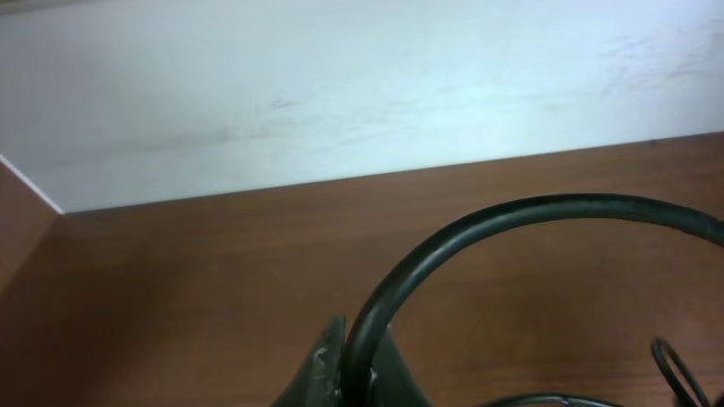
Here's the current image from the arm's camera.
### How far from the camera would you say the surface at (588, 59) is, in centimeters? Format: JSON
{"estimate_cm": 57.2}

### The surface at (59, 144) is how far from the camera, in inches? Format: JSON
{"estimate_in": 24.9}

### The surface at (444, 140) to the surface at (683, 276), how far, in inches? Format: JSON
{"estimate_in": 15.7}

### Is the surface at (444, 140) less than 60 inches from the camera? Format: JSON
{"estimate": true}

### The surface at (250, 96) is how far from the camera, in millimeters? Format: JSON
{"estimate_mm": 590}

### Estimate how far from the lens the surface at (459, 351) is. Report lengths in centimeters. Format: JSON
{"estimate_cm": 45.8}

